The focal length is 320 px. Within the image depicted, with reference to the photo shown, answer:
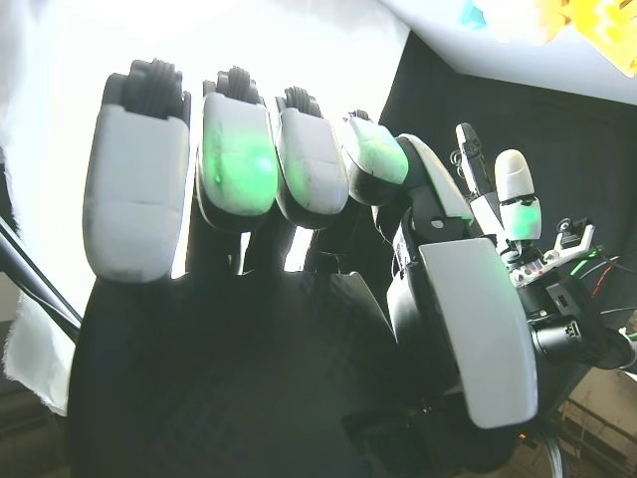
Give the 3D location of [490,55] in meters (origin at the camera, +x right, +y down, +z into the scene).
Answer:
(0.319, -0.365, 0.579)

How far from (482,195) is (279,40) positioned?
0.367m

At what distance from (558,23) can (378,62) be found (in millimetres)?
303

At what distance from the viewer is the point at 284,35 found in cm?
45.9

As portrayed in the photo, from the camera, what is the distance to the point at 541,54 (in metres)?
0.508

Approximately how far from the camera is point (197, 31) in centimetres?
39.2

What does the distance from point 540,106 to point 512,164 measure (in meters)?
0.453

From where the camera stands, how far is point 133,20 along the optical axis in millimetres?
348

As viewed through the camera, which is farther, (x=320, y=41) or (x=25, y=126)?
(x=320, y=41)

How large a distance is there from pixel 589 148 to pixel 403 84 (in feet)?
1.430

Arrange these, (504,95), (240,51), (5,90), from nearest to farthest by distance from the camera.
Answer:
1. (5,90)
2. (240,51)
3. (504,95)

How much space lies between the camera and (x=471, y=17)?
43.1 cm

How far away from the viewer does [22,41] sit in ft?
0.984

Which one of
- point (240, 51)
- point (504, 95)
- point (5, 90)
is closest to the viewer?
point (5, 90)

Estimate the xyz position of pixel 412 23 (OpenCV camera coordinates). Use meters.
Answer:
(0.166, -0.411, 0.562)

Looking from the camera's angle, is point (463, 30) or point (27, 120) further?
point (463, 30)

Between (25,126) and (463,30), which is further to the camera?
(463,30)

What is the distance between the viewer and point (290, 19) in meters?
0.454

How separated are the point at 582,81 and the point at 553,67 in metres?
0.069

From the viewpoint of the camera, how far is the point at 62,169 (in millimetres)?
367

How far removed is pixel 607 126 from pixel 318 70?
631 millimetres

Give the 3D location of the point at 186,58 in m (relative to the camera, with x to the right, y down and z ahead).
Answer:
(-0.174, -0.245, 0.397)

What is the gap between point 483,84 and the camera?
2.242 feet
